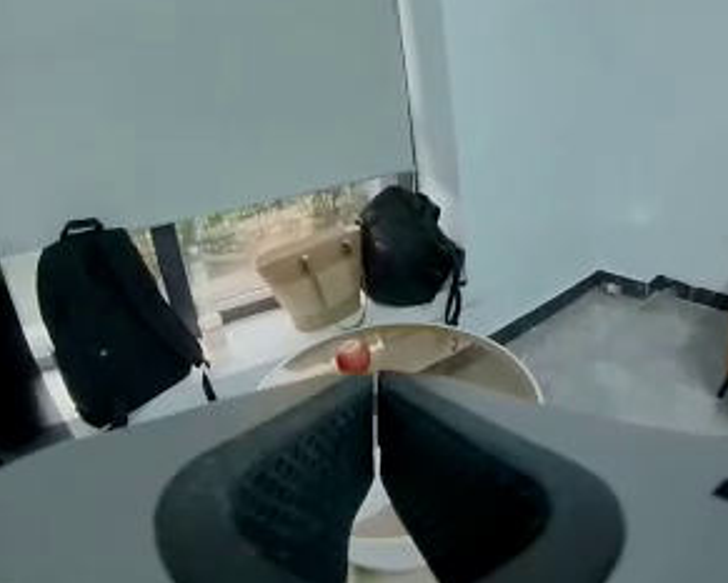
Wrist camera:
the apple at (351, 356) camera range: 89.0 cm
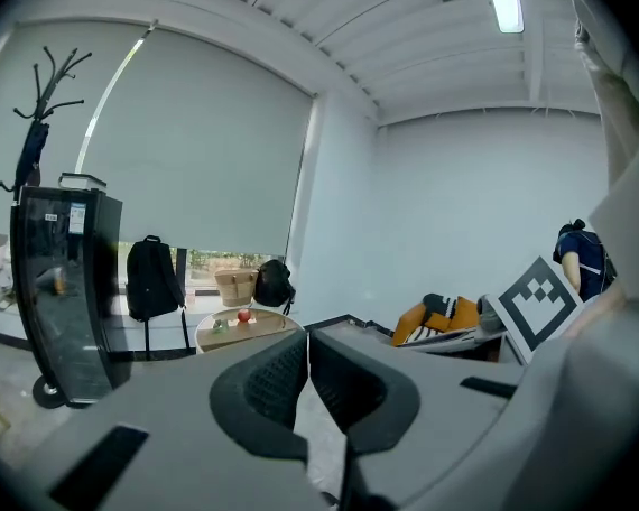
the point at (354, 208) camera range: 197.1 cm
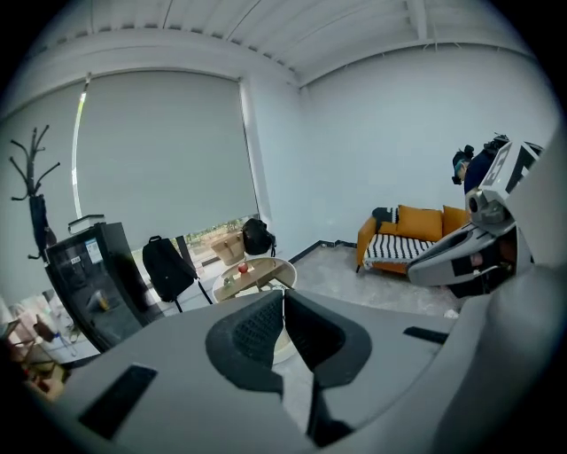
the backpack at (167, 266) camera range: 87.5 cm
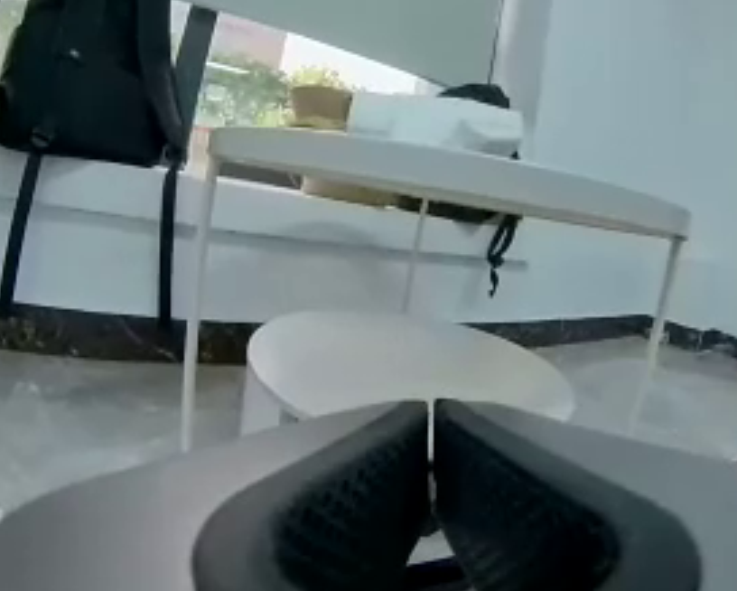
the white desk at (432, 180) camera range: 25.0 cm
